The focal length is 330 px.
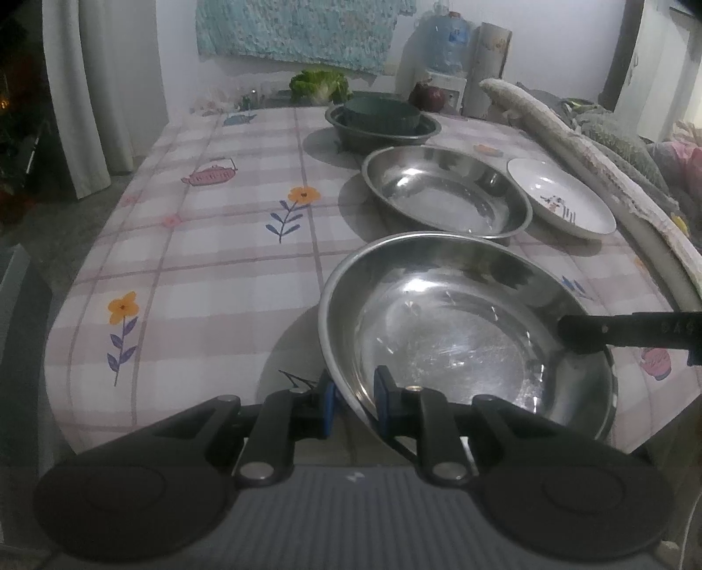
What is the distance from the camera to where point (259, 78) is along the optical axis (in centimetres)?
176.6

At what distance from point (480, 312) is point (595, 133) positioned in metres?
0.692

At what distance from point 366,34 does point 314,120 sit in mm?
1783

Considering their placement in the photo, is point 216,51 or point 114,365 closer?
point 114,365

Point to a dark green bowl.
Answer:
(381, 115)

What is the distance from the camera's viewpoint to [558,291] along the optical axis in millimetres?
207

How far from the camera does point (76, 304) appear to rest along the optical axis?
22.9 cm

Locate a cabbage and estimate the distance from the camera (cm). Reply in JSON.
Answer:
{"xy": [320, 85], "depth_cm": 67.8}

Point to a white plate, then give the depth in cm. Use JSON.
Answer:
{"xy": [564, 201], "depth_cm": 40.9}

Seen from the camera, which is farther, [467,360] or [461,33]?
[461,33]

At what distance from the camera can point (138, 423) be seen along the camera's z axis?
0.575ft

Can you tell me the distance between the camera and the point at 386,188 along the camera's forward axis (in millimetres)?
368

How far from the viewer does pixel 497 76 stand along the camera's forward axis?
1702 millimetres

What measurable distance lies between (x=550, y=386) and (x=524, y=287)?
0.077 meters

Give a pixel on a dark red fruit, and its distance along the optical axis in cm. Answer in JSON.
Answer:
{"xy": [428, 96], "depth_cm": 70.7}

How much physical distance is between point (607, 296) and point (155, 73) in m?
1.932

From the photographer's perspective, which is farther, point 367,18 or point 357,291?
point 367,18

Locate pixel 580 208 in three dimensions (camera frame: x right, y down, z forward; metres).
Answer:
(0.353, -0.140, 0.403)

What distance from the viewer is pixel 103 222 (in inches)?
42.21

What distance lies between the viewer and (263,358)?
8.70 inches

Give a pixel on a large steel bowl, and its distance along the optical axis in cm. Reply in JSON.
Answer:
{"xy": [460, 333], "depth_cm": 21.7}

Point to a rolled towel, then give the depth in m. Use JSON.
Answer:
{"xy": [579, 149], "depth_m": 0.528}

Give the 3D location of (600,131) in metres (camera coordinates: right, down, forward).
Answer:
(0.588, -0.398, 0.530)
